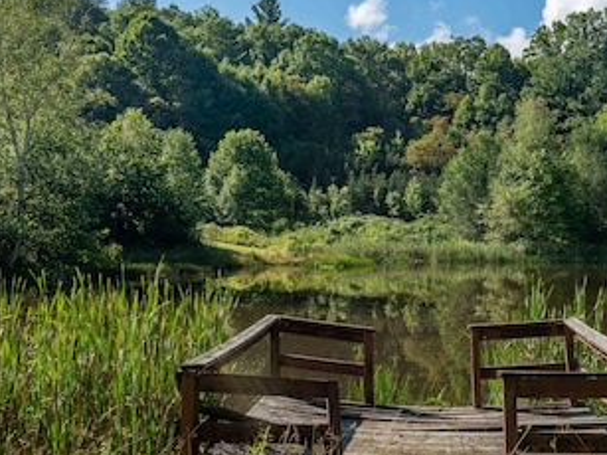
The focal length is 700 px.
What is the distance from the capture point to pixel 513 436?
3.89 m

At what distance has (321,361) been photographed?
644cm

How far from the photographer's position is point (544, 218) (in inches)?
1520

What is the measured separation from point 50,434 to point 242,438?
1.20 m

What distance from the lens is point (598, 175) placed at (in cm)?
4003

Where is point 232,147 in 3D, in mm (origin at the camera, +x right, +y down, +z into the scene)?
(-5266, -6157, 55978)

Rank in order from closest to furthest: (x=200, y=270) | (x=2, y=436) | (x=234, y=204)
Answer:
1. (x=2, y=436)
2. (x=200, y=270)
3. (x=234, y=204)

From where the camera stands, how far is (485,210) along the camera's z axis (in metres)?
41.9

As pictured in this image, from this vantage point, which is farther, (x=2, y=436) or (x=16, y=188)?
(x=16, y=188)

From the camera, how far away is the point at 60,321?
5069 millimetres

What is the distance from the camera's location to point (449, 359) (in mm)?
11725

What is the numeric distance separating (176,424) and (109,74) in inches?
2874

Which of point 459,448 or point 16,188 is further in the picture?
point 16,188

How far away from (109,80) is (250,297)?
189 ft

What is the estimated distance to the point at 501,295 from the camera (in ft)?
73.3

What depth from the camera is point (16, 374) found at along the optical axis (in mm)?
4645

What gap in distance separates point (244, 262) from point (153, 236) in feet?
14.7

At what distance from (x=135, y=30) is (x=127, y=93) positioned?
786 cm

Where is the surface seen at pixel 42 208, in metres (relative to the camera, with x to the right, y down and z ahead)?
(-7.68, -0.52, 22.39)

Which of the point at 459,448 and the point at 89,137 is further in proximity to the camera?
the point at 89,137

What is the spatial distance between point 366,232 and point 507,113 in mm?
31454

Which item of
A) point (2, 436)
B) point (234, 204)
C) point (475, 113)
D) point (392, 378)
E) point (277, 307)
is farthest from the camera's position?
point (475, 113)

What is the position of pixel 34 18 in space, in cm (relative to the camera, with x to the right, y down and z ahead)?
(-773, -609, 2223)
